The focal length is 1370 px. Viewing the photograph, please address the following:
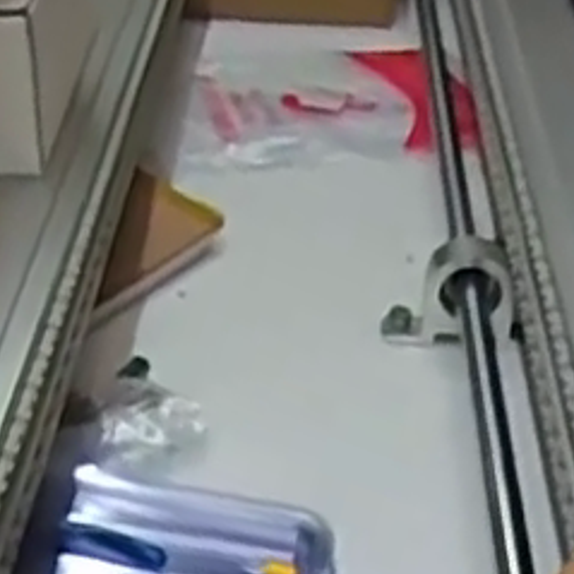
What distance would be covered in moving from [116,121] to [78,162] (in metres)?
0.09

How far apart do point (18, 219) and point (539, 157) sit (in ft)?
0.72

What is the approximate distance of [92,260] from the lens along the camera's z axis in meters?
0.57

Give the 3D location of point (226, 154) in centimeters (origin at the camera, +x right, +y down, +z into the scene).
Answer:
(-3.7, -8.1, 84.1)

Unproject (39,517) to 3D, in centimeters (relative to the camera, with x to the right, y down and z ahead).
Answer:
(-8.8, 8.2, 48.3)

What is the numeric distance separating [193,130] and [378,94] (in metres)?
0.13

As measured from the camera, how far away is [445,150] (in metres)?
0.78

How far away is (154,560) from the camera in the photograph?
0.49 metres

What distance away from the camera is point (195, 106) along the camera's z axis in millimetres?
869

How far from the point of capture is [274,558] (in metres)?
0.50

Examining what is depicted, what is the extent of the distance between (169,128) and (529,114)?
278 mm

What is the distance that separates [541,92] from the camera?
63.0 centimetres

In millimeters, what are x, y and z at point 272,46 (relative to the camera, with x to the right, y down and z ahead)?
(-11, -170, 979)

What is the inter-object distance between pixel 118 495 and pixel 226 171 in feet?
1.14

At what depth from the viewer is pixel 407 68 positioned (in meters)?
0.96

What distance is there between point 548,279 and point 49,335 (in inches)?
7.33

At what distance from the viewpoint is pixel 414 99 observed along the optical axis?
904 millimetres

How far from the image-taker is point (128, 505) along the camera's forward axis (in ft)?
1.70
